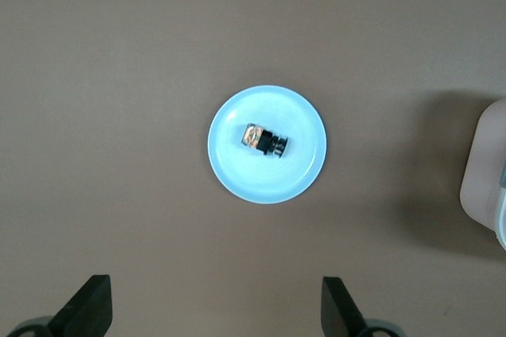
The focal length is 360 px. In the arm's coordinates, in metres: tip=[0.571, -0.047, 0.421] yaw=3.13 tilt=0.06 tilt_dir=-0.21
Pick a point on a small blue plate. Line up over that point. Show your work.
Small blue plate: pixel (258, 177)
Where the gripper would land: (248, 179)
Offset right in the image ≈ 0.016 m
Offset up in the image ≈ 0.002 m
Image right, in the arm's axes = (cos(yaw), sin(yaw)) = (cos(3.13), sin(3.13)) = (-1.000, 0.012)
Image up, in the arm's axes = (-sin(yaw), cos(yaw)) = (-0.012, -1.000)
Move = offset right * image right + offset up * image up = 0.016 * (-1.000, 0.012) + 0.002 * (-0.012, -1.000) = (-0.016, -0.002) m
New position = tip + move = (0.571, -0.047) + (-0.016, -0.002) = (0.555, -0.049) m
Length of the move = sqrt((-0.016)^2 + (-0.002)^2) = 0.016 m
Already lined up (within 0.02 m)? 0.016 < 0.02, so yes
